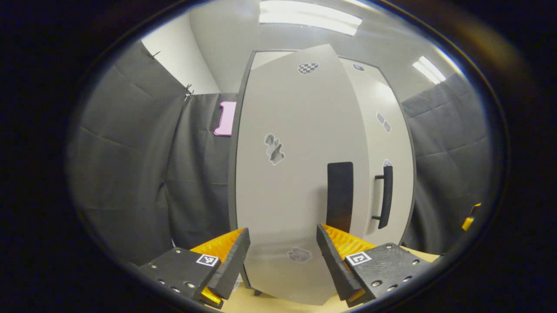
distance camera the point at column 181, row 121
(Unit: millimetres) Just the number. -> 764
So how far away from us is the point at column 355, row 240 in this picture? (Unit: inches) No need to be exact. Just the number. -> 4
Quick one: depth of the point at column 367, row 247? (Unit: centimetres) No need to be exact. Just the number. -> 7
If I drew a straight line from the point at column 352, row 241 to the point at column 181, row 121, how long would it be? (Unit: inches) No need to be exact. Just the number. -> 42
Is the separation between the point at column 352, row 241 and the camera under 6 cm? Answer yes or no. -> no
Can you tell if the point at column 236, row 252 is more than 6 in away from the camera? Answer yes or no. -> no
